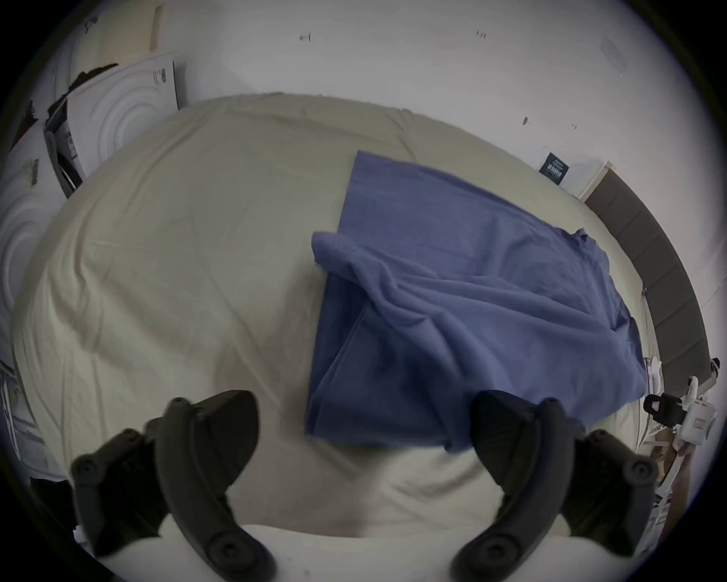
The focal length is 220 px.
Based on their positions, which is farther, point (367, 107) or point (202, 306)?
point (367, 107)

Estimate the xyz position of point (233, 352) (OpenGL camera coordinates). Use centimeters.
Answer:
(-6.9, -3.2, -9.7)

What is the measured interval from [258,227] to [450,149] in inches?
14.08

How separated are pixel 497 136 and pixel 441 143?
69.9 cm

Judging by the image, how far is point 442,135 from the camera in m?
0.360

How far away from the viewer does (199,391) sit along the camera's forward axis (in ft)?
0.272

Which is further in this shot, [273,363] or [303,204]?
[303,204]

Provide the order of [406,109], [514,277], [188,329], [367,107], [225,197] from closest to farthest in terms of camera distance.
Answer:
[188,329] → [225,197] → [514,277] → [367,107] → [406,109]

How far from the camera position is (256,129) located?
0.689 feet

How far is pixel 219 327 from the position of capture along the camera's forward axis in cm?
10.0

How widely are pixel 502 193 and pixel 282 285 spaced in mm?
344

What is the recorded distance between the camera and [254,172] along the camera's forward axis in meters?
0.164

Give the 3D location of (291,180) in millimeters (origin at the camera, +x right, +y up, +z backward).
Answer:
(-63, 98, -167)

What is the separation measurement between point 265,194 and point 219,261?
71 millimetres

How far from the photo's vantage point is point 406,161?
0.233 metres

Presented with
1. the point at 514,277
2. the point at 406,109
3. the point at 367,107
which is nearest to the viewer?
the point at 514,277

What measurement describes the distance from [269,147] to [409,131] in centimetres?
25.7

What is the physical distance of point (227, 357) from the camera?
95 mm

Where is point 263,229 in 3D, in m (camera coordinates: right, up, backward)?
(-0.070, 0.043, -0.137)

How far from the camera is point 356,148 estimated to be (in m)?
0.221

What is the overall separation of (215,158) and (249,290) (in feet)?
0.584

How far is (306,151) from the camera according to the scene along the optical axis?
197 mm

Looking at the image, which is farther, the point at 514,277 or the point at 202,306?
the point at 514,277
